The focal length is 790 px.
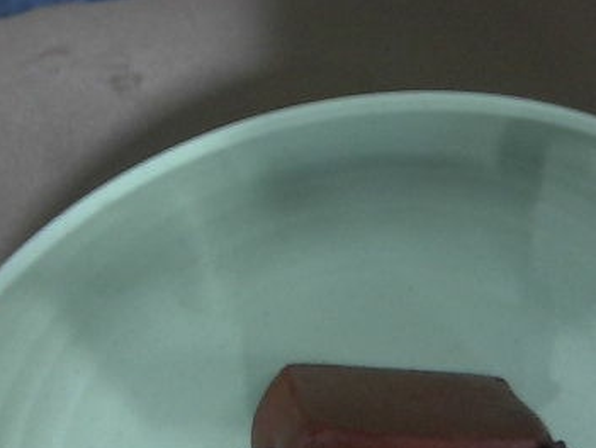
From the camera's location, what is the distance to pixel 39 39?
0.145m

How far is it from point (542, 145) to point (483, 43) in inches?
0.97

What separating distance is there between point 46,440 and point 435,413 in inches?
3.04

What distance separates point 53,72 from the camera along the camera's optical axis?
14.7 cm

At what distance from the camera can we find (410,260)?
0.159 metres

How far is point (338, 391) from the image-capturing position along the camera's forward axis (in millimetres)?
155

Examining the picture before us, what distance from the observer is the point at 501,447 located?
14.0 centimetres

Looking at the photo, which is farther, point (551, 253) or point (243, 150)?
point (551, 253)

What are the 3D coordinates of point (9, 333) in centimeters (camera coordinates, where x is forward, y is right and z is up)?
(14.3, -5.1, -1.9)

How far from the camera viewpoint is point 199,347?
16.1 centimetres

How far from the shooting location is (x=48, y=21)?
0.144 meters

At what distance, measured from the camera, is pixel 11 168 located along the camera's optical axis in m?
0.152

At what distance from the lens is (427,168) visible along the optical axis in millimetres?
147

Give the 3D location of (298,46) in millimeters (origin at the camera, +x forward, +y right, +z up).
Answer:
(149, 0, 34)

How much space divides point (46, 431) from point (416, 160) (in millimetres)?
90

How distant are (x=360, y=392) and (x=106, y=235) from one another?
0.058 m

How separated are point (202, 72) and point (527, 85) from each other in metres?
0.064

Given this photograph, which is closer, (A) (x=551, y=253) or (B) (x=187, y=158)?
(B) (x=187, y=158)

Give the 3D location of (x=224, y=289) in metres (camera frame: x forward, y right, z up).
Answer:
(0.157, -0.014, -0.013)

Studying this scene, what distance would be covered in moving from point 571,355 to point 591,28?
0.070 metres
